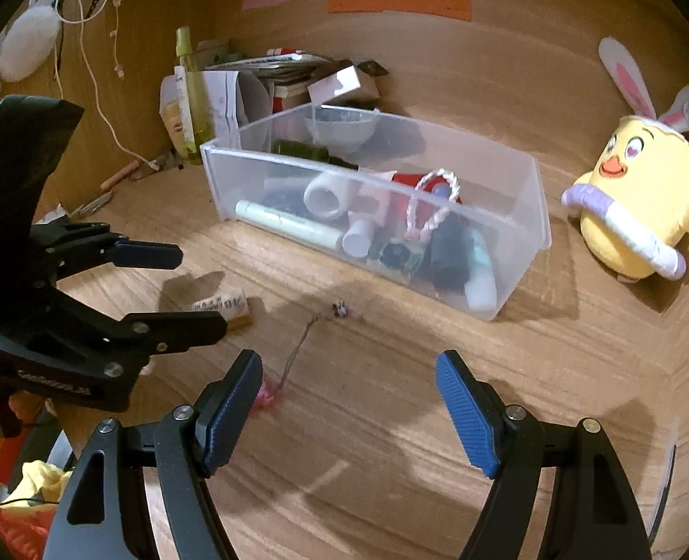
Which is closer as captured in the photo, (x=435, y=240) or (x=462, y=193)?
(x=435, y=240)

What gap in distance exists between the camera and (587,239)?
21.6 centimetres

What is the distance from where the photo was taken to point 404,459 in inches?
4.60

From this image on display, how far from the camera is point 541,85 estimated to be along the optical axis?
226 mm

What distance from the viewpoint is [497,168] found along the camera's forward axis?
238mm

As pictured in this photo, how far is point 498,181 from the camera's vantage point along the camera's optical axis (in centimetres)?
24.5

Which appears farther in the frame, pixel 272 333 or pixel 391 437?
pixel 272 333

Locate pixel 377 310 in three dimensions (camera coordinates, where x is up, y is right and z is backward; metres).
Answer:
(-0.020, 0.021, -0.182)

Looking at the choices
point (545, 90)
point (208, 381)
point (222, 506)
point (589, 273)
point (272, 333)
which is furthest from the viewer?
point (545, 90)

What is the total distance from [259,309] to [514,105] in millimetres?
373

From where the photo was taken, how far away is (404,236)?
0.546 feet

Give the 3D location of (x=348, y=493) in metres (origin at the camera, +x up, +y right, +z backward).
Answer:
(-0.098, 0.002, -0.105)

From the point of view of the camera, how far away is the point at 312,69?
11.95 inches

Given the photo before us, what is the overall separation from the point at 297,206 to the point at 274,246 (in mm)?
45

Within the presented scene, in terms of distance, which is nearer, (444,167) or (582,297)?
(582,297)

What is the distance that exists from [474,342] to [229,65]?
45.0 centimetres

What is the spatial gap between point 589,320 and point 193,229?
1.198ft

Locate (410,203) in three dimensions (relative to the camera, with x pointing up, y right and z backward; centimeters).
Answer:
(4.1, 3.5, -14.6)

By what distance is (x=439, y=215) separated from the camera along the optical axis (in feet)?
0.466

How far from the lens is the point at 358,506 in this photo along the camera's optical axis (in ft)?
0.330

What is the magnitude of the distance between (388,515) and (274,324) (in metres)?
0.128

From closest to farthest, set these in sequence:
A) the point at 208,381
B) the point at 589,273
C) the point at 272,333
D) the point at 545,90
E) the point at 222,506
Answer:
the point at 222,506 < the point at 208,381 < the point at 272,333 < the point at 589,273 < the point at 545,90

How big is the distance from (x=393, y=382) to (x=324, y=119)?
296 millimetres
